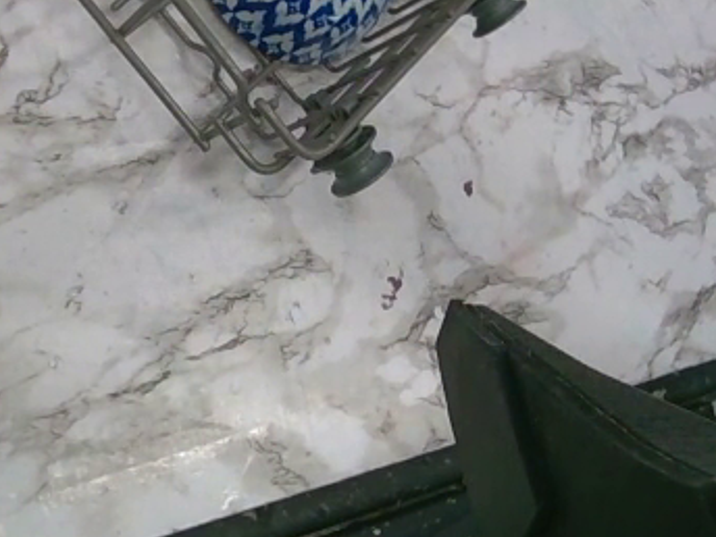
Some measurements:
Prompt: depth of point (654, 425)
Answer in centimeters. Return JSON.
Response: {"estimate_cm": 9}

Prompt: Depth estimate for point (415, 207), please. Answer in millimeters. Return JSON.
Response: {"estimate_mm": 465}

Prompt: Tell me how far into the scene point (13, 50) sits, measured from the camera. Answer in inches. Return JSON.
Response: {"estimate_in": 13}

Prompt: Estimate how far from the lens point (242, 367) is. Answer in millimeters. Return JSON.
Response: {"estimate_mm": 393}

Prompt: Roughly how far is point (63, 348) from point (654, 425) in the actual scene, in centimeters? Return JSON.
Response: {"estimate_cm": 30}

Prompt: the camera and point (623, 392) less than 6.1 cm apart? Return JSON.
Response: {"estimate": false}

